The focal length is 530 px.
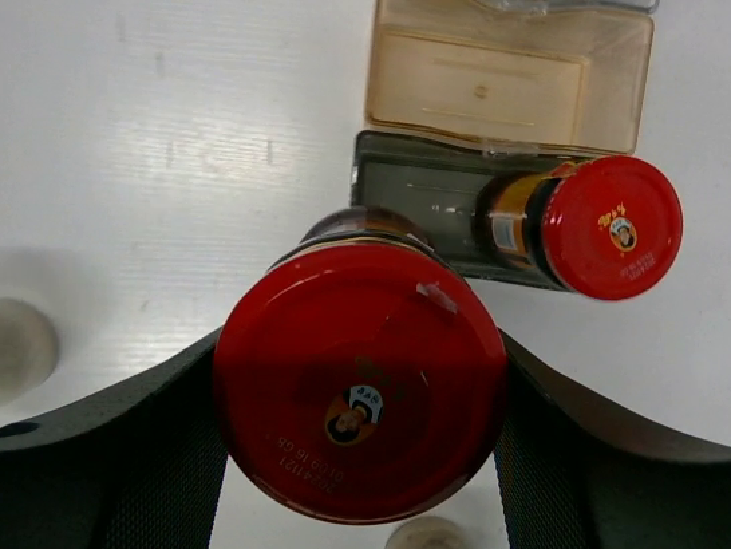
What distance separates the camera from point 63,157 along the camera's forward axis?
1.106 ft

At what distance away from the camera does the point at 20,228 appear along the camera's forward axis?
1.119 ft

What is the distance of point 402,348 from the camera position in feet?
0.348

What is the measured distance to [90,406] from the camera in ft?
0.296

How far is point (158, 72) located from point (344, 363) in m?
0.298

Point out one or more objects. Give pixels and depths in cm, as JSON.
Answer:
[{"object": "held bottle", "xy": [359, 382], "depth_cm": 10.8}]

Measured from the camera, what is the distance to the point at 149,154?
34.0cm

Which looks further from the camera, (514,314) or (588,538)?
(514,314)

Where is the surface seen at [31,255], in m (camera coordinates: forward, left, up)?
(0.344, 0.216, 0.013)

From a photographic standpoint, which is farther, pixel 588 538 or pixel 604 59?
pixel 604 59

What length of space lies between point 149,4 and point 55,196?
0.135 m

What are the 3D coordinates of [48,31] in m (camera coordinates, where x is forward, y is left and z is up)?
(0.327, 0.196, 0.150)

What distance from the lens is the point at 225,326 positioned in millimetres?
109

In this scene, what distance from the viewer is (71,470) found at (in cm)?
7.0

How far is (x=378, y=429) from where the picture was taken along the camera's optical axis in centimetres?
11.0

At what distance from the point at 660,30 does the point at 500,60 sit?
0.115 meters

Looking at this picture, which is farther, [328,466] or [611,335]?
[611,335]

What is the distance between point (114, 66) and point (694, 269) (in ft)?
1.381
